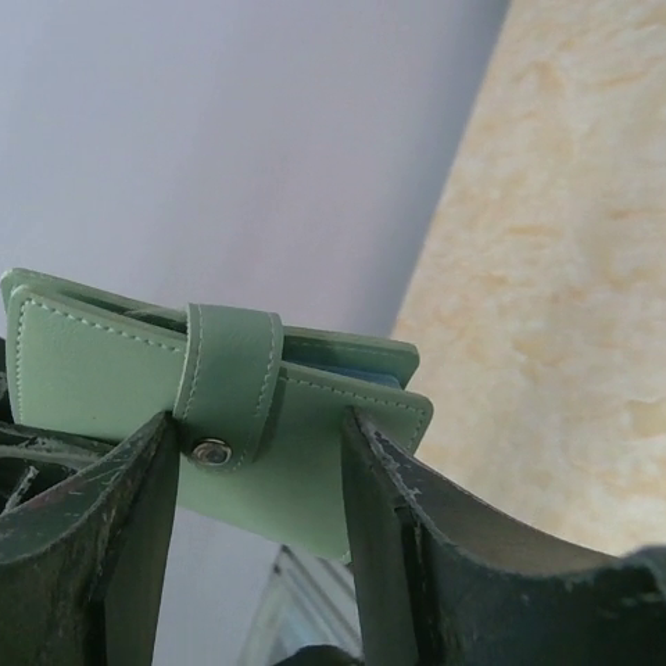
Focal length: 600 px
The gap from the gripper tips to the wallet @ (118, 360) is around 0.038 m.
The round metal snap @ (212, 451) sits 0.015 m from the gripper's fingertips.
